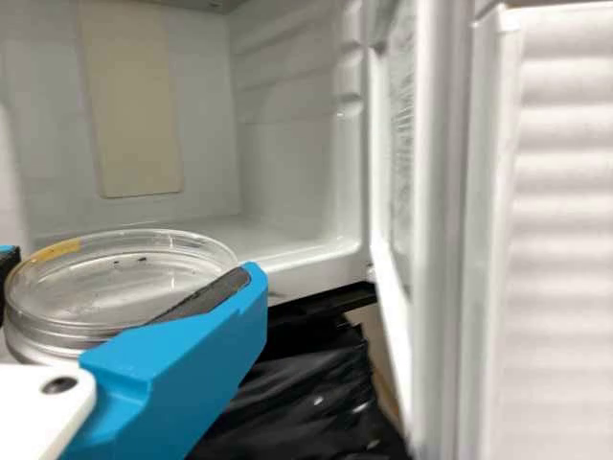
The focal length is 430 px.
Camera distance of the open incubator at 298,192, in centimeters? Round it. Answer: 48 centimeters
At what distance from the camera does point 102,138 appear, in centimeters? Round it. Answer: 53 centimeters
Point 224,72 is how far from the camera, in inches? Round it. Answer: 23 inches
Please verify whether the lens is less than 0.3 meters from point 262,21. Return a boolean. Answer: false
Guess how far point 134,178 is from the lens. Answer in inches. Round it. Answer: 22 inches
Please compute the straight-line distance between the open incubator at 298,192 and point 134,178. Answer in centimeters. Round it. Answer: 22 centimeters
